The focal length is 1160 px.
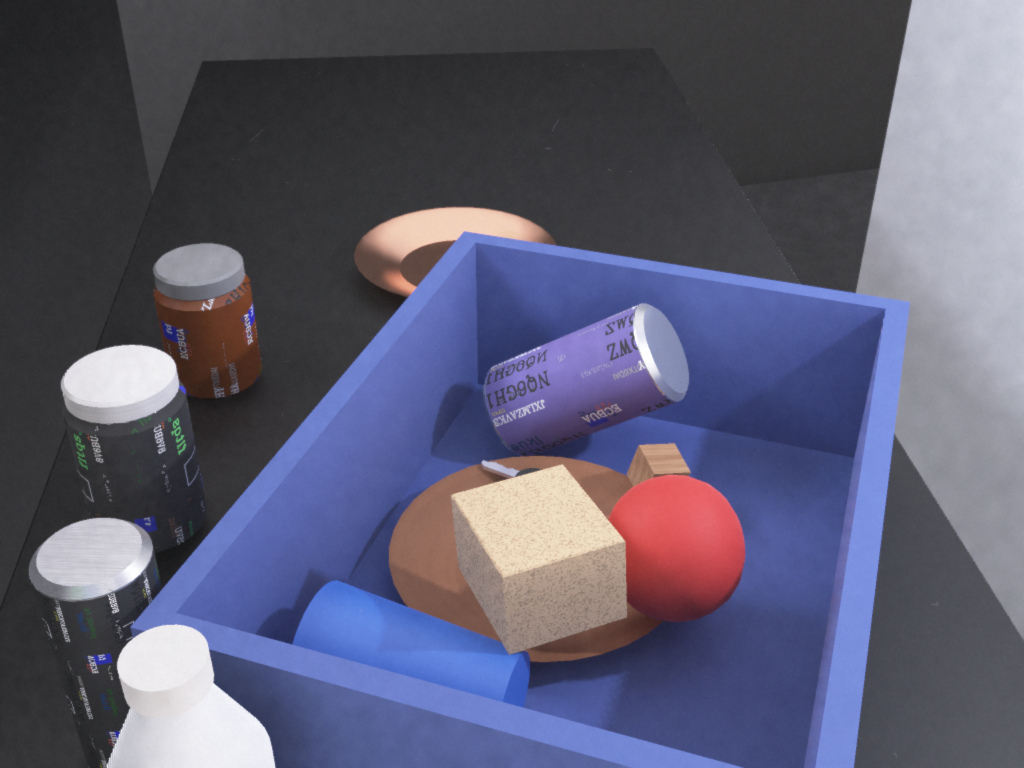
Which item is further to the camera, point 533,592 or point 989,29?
point 989,29

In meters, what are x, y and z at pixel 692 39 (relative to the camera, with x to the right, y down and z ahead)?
(0.479, -0.915, 3.091)

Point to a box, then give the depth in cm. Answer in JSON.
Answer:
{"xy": [539, 557], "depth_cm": 54.8}

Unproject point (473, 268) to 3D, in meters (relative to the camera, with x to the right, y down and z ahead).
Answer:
(-0.027, -0.080, 0.804)

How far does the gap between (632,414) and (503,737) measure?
0.314m

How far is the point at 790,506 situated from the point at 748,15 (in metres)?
2.621

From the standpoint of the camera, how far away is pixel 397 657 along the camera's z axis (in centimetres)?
55.7

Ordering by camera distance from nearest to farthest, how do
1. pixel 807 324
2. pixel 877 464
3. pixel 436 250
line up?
pixel 877 464
pixel 807 324
pixel 436 250

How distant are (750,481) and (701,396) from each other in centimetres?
7.1

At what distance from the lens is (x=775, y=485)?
76.5 centimetres

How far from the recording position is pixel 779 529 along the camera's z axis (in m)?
0.729

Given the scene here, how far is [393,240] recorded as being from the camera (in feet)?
3.404

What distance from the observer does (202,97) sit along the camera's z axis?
1367 millimetres

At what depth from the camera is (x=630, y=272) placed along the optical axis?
0.771 m

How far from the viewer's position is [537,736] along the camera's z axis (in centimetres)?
45.1

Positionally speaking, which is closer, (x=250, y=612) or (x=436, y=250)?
(x=250, y=612)

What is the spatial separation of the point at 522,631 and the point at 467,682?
0.116 feet

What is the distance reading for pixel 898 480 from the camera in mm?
775
